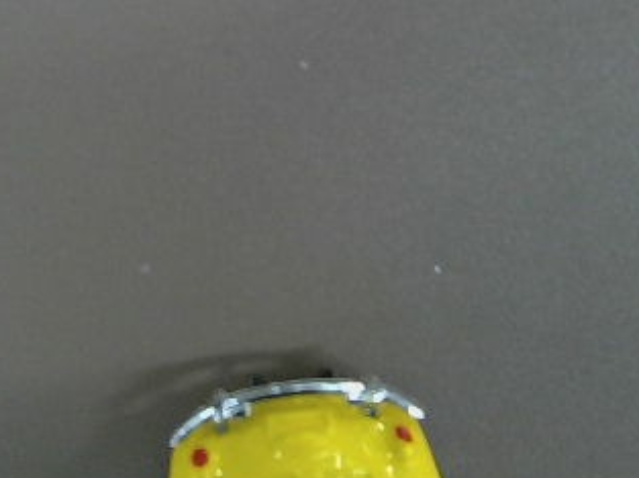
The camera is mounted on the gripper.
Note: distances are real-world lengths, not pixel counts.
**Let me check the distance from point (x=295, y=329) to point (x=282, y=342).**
About 0.3cm.

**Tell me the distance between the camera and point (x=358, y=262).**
16.7cm.

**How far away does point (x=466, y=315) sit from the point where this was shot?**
That's 17.2cm.

